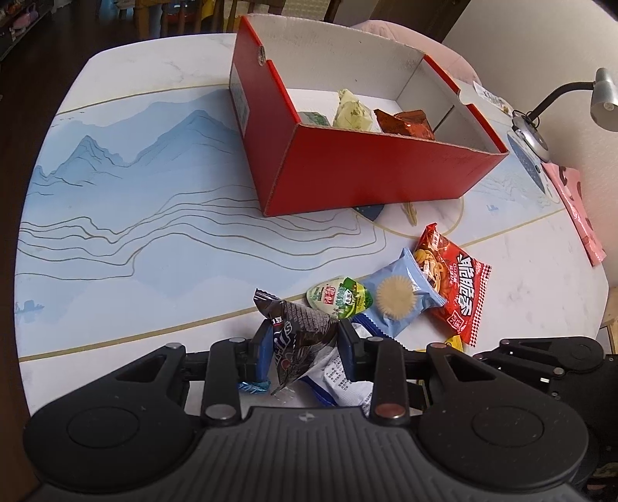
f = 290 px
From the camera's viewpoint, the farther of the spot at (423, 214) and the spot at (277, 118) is the spot at (423, 214).
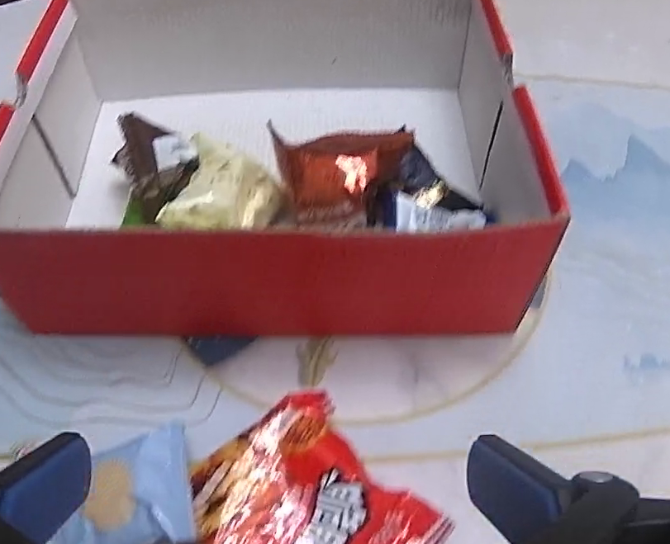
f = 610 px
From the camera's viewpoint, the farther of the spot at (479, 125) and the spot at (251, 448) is the spot at (479, 125).
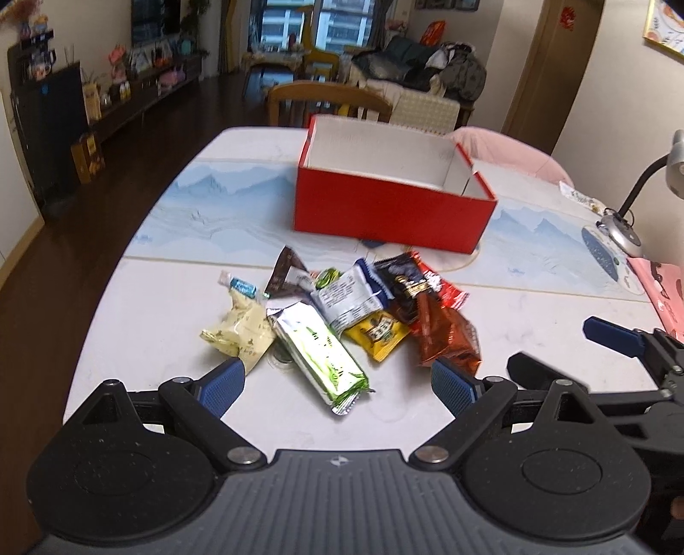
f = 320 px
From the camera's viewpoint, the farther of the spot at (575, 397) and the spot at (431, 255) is the spot at (431, 255).
